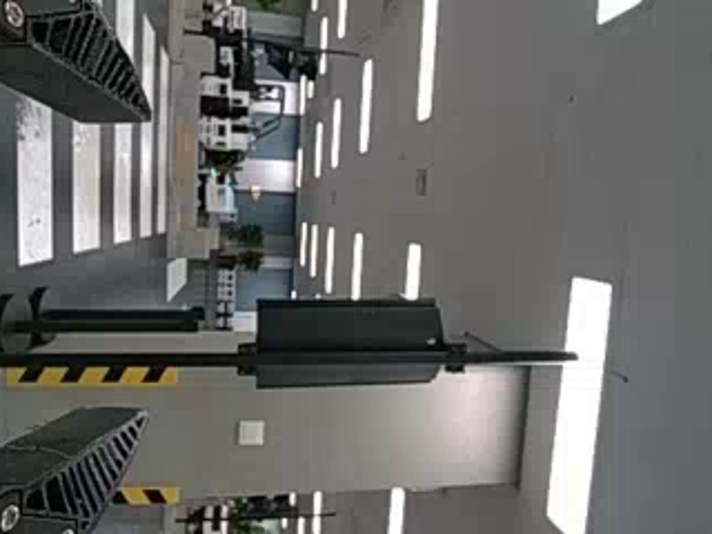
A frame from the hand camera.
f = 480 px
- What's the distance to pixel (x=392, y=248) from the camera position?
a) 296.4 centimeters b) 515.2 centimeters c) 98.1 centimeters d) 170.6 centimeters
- b)
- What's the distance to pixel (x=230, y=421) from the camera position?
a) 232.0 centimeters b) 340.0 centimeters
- a)
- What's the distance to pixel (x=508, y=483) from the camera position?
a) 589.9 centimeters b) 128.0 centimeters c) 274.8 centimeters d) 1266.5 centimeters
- c)
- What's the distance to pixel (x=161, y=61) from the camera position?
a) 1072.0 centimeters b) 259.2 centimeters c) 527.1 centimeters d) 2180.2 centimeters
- c)
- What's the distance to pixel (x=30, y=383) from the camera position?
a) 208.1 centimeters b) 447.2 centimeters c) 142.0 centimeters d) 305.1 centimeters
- a)
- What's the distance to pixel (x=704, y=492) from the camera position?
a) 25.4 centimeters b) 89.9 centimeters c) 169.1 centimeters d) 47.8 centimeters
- c)
